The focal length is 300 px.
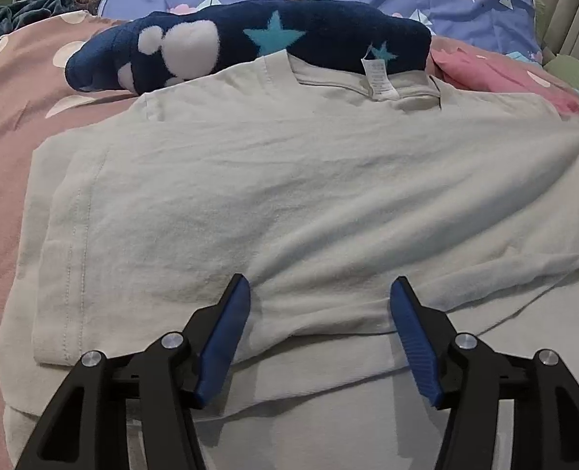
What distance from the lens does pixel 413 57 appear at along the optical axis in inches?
8.70

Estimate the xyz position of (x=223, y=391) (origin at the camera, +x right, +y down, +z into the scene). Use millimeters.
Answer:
(-23, 53, 91)

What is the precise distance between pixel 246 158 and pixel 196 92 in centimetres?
9.6

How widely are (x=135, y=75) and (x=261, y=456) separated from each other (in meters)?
0.315

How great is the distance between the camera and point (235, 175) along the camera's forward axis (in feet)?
0.462

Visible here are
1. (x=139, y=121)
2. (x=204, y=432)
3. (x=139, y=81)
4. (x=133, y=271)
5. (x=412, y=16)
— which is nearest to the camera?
(x=204, y=432)

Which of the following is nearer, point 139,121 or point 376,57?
point 139,121

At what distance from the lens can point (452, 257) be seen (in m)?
0.128

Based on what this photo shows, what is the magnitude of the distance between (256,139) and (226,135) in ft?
0.062

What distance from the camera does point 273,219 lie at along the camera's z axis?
0.132 metres

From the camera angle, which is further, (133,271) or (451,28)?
(451,28)

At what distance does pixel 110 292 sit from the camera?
105mm

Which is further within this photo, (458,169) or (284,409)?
(458,169)

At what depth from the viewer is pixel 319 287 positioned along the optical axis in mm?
118

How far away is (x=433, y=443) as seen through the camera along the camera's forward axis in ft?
0.259

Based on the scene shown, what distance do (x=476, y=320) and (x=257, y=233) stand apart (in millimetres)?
103

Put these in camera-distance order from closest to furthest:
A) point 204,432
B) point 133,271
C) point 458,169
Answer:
point 204,432 → point 133,271 → point 458,169

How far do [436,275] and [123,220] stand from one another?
0.469 ft

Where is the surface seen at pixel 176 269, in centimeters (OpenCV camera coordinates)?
(-4.5, 1.4, 11.3)

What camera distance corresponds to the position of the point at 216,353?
0.081 meters

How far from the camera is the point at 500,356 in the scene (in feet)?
0.217

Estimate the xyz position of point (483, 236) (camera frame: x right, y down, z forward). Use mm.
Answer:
(102, 3, 135)

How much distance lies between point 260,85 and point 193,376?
7.99 inches
